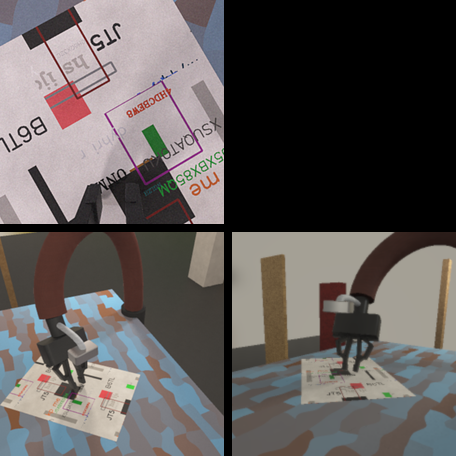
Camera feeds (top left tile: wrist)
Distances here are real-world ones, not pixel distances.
Going straight from pixel [125, 66] to pixel [211, 104] covers 0.07 m.
In this image, the depth of pixel [211, 104] is roughly 0.14 m.
Pixel [8, 88] lies at roughly 0.15 m from the camera.
The z-distance from the camera to pixel [96, 152] is 0.15 m.
